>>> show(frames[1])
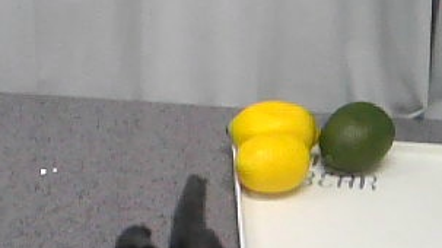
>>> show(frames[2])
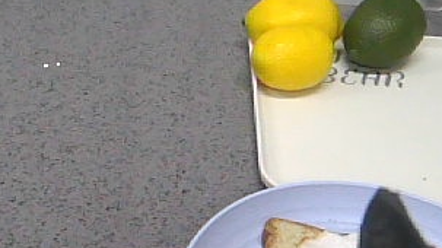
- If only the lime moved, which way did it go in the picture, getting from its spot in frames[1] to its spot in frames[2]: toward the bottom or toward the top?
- toward the top
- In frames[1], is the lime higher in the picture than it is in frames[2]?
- no
